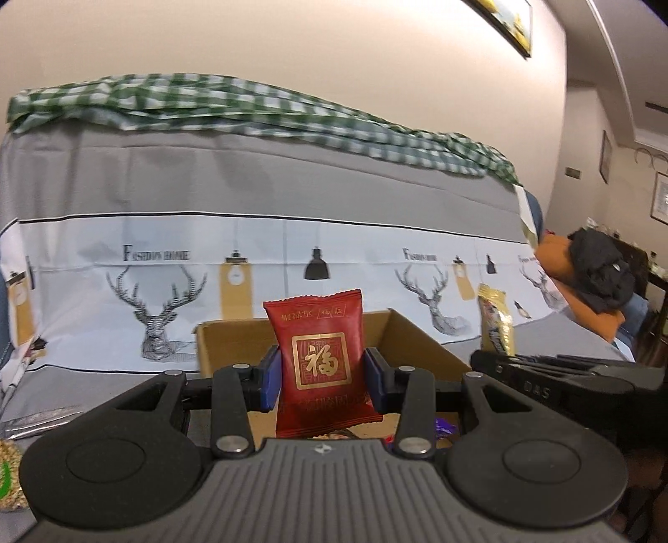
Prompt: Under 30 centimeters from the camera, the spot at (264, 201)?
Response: no

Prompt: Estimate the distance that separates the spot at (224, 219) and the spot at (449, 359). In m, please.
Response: 0.453

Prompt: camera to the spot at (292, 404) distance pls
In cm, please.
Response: 13.7

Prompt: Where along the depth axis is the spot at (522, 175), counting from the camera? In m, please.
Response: 1.342

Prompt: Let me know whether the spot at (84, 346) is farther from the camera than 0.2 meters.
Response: yes

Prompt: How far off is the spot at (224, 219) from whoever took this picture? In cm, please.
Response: 55.7

